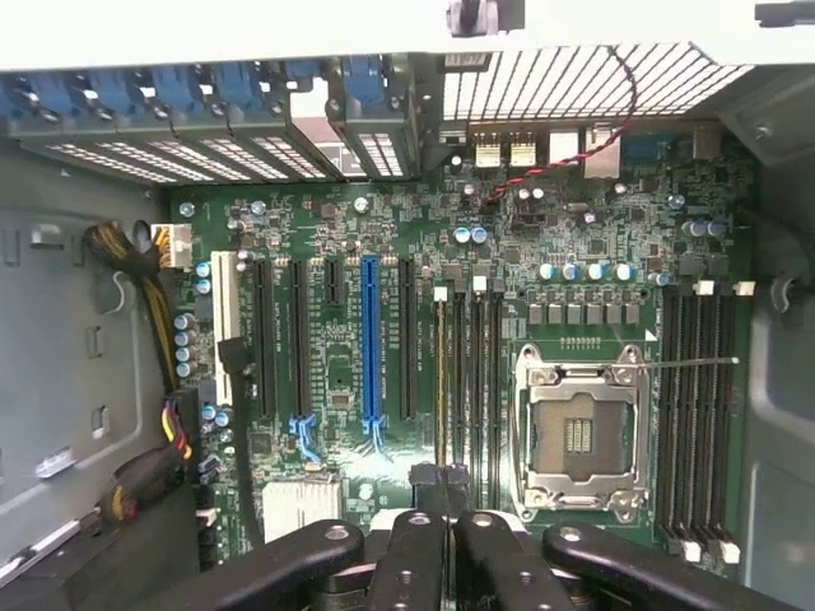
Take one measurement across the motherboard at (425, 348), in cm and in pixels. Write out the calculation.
Actual span ≈ 31.8 cm
Edge pixels: (178, 345), (747, 352)
Apparent span = √((747 − 178)² + (352 − 345)²) = 569 px
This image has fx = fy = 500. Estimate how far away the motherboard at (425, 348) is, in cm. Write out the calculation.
Depth = focal length × actual span ÷ apparent span = 500 × 31.8 ÷ 569 = 27.9 cm
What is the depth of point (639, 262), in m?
0.272
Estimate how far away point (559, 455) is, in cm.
28.1
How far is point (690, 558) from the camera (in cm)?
26.4
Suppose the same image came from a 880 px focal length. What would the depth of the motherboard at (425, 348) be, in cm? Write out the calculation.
Depth = focal length × actual span ÷ apparent span = 880 × 31.8 ÷ 569 = 49.2 cm
